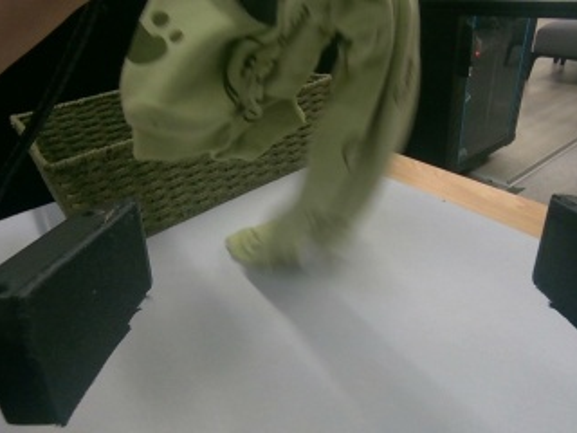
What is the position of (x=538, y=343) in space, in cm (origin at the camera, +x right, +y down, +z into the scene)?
(19.4, 9.9, 29.0)

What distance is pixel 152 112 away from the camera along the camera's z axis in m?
0.177

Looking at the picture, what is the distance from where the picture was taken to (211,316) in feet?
1.194

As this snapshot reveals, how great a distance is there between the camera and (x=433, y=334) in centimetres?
31.2

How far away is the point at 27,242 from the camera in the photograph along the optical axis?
1.673ft

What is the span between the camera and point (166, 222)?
0.486 metres

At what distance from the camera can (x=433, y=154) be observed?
1572 millimetres

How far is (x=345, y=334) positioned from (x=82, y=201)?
0.989 feet

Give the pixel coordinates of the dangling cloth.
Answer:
[329,208]

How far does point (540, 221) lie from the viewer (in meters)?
0.448

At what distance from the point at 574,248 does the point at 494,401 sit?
232 millimetres

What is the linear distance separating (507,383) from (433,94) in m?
1.394

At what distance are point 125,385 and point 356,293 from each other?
20.6cm

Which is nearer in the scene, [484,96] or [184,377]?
[184,377]

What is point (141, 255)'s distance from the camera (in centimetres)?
8.8

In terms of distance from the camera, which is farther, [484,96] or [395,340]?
[484,96]

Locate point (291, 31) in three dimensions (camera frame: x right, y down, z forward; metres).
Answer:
(0.002, -0.088, 0.187)

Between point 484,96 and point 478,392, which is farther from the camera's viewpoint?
point 484,96
